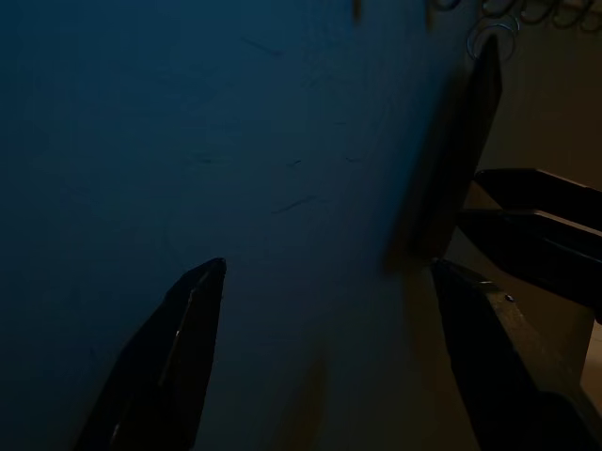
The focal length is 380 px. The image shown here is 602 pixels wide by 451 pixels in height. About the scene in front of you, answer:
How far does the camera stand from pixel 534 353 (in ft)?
0.223

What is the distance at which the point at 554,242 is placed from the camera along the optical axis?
0.451ft

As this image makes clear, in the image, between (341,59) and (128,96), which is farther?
(341,59)

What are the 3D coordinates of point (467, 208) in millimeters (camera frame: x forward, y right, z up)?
(214, 91, 9)

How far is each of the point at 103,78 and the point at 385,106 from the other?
111mm

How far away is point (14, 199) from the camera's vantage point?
0.290 ft

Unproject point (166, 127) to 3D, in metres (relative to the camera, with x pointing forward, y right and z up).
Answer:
(0.106, -0.038, 0.027)

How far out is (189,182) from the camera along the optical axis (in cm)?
11.3

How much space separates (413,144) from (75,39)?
0.141 m

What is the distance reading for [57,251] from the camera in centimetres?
9.5

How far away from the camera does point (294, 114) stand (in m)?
0.134

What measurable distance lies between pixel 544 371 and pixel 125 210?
3.98 inches

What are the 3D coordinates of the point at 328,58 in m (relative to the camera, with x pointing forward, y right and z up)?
(0.140, 0.009, 0.061)

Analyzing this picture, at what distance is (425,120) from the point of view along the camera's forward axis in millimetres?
185

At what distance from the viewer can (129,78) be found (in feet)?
0.322

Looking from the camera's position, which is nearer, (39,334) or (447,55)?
(39,334)

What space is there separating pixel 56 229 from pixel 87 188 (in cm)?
1.2

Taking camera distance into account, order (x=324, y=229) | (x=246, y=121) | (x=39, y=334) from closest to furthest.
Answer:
(x=39, y=334), (x=246, y=121), (x=324, y=229)

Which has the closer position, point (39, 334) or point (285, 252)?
point (39, 334)

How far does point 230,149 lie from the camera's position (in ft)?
0.395

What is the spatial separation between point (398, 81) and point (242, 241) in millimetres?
100

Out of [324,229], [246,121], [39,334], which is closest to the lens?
[39,334]

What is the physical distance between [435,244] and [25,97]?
177 millimetres
